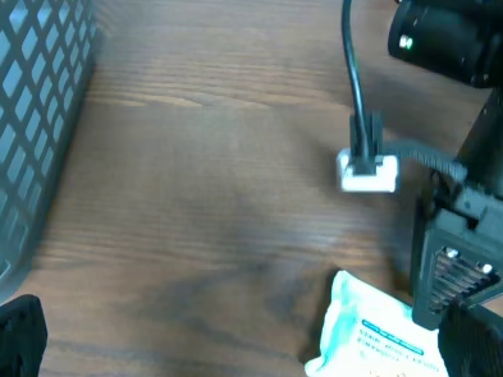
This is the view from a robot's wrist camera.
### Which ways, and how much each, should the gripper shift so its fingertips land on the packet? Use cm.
right: 10.3, then down: 18.6, then forward: 14.1

